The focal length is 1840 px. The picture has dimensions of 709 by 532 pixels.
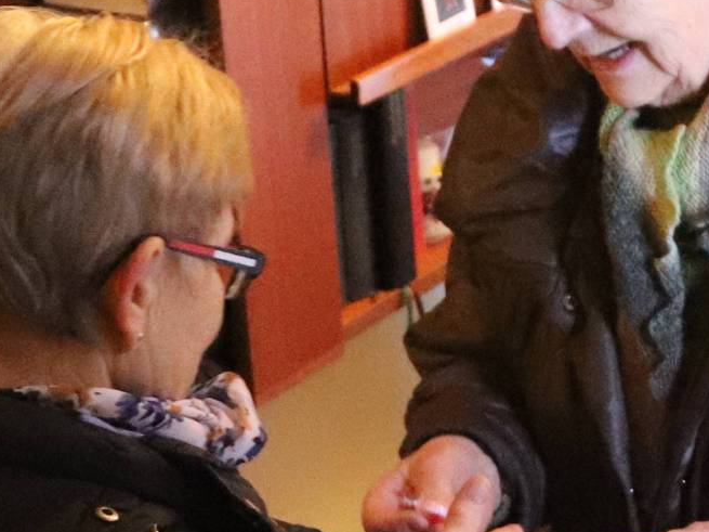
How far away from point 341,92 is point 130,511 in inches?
47.7

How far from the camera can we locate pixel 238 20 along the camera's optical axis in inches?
82.7

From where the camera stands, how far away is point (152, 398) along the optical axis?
1227 mm

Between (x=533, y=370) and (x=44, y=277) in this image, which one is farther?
(x=533, y=370)

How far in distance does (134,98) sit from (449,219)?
639 mm

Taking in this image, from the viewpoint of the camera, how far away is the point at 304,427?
2568mm

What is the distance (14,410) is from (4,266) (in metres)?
0.09

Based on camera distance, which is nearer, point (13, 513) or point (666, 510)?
point (13, 513)

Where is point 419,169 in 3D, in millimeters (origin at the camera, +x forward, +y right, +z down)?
(2596, 92, -136)

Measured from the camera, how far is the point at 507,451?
173 cm

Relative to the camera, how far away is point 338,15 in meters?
2.28

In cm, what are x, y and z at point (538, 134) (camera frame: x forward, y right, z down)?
(170, 17, -12)

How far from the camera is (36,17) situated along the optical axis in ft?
4.06

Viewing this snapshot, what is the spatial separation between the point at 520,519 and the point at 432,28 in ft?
3.01

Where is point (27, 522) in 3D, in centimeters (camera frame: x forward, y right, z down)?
(113, -20, 16)

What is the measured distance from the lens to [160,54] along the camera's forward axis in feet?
4.02

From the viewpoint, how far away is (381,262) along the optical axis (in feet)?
8.19

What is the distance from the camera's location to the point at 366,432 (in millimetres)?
2728

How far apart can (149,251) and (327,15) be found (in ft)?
3.70

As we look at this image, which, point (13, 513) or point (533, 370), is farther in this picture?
point (533, 370)

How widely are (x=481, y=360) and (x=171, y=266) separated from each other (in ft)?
2.20
